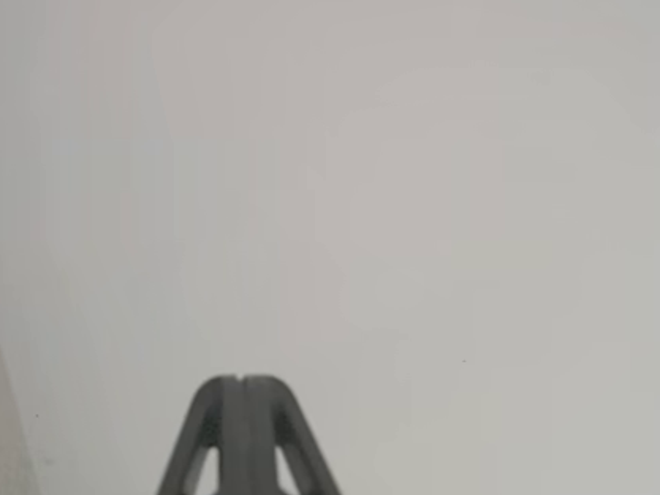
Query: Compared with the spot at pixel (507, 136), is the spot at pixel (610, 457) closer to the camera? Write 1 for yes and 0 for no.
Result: 0
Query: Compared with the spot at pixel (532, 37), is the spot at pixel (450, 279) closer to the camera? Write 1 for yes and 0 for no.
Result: 0
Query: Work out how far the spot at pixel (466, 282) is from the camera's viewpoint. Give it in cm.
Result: The spot at pixel (466, 282) is at a depth of 64.6 cm.
